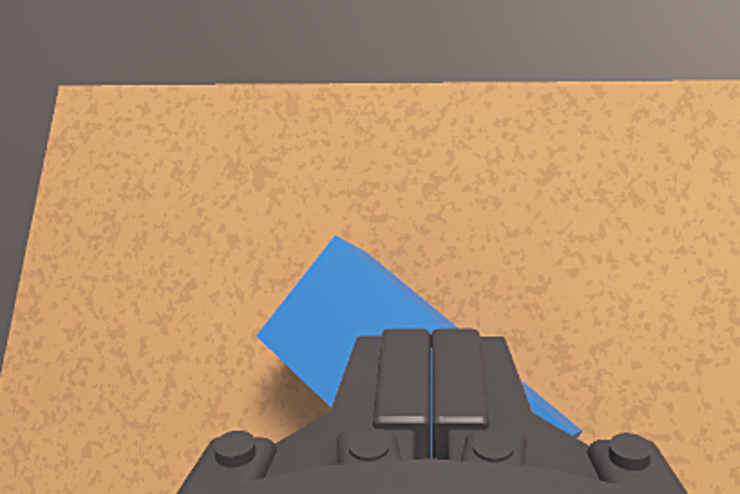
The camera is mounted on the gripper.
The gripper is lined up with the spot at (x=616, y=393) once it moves 4.0 cm right and 3.7 cm down.
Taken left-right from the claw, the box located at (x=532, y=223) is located 2.4 cm right.
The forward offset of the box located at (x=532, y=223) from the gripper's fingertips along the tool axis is 7.2 cm.
